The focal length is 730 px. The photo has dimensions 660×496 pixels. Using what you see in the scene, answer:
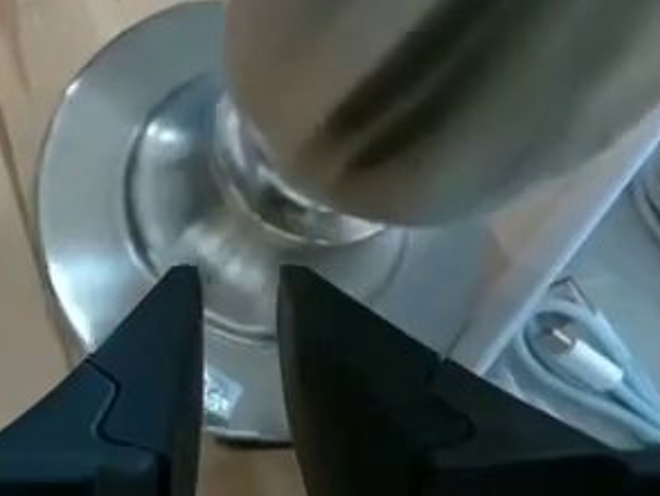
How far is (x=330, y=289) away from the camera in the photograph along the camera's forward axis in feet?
0.34

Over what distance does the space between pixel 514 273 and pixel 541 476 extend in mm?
194

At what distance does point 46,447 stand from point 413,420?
0.03 m

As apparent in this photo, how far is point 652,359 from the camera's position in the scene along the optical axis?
0.828 ft

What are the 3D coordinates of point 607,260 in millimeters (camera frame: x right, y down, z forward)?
(88, 3, 262)

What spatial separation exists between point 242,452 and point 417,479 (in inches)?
6.22

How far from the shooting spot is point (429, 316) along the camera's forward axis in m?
0.23

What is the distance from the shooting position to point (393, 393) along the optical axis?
2.95 inches

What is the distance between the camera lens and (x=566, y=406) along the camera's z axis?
24.3 cm

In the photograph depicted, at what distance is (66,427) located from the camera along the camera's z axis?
0.199ft

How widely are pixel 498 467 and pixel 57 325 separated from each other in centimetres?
18.1

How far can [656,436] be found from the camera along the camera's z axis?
242 mm

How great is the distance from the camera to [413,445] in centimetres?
6.9

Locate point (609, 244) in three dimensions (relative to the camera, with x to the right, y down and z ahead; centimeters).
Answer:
(9.0, -0.2, 26.4)

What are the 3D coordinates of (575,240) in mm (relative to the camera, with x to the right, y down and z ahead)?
(68, -3, 227)

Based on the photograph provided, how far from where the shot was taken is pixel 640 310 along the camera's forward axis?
0.26 metres

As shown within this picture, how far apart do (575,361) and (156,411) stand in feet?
0.67
